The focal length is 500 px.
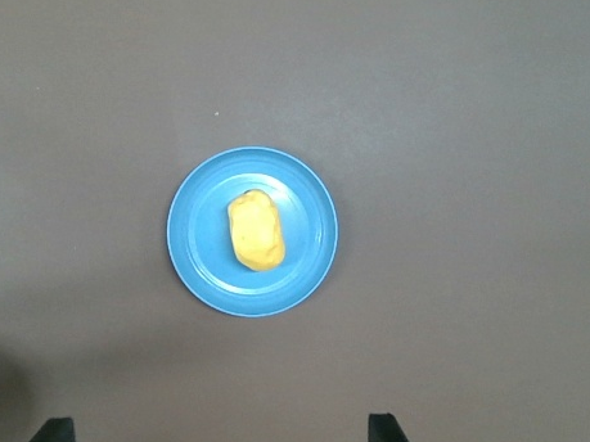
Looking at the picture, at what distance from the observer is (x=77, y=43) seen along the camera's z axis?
560mm

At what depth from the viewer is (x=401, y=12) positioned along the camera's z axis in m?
0.601

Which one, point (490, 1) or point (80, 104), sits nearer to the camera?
point (80, 104)

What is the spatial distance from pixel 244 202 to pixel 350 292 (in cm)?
17.6

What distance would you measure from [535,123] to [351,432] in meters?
0.441

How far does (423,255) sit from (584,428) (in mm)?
317

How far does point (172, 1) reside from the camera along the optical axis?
57.0 centimetres

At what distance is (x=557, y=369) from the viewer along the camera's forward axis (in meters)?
0.650

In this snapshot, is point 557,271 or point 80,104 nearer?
point 80,104

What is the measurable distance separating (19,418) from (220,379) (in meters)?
0.252

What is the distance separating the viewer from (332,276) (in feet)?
1.998

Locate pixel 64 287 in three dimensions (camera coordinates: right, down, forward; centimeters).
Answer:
(-27.6, 7.9, 57.2)

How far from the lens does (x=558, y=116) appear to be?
630 millimetres

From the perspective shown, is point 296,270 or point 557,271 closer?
point 296,270

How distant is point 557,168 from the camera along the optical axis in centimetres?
63.4

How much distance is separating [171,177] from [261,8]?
0.222 m

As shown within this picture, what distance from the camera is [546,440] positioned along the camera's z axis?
2.145 feet

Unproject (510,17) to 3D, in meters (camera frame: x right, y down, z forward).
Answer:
(0.254, -0.240, 0.616)

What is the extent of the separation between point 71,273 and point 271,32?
36.9 centimetres

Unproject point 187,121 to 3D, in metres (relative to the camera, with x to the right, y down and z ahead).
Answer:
(-0.127, -0.116, 0.579)

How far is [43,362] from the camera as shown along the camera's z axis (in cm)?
57.4
